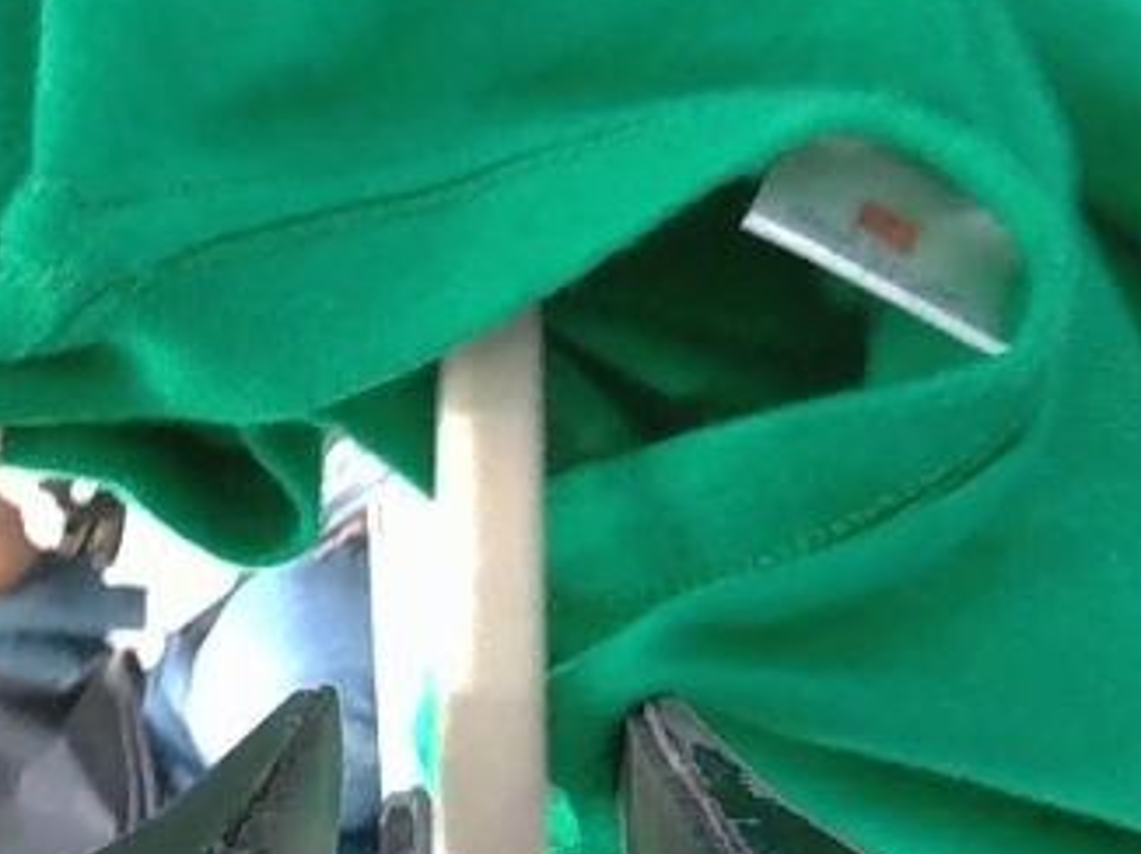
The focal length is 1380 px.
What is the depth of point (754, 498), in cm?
15.3
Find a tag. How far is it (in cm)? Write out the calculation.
Location: (866, 215)
Opposite edges: (869, 293), (930, 175)
Size in the image = sqrt((930 - 869)**2 + (293 - 175)**2) = 133 px
True size ~ 1.5 cm
Depth = focal length * true size / size in the image = 1380 * 1.5 / 133 = 15.6 cm
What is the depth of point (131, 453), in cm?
15.4
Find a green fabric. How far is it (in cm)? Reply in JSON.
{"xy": [383, 1], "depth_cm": 14.5}
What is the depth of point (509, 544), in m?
0.141
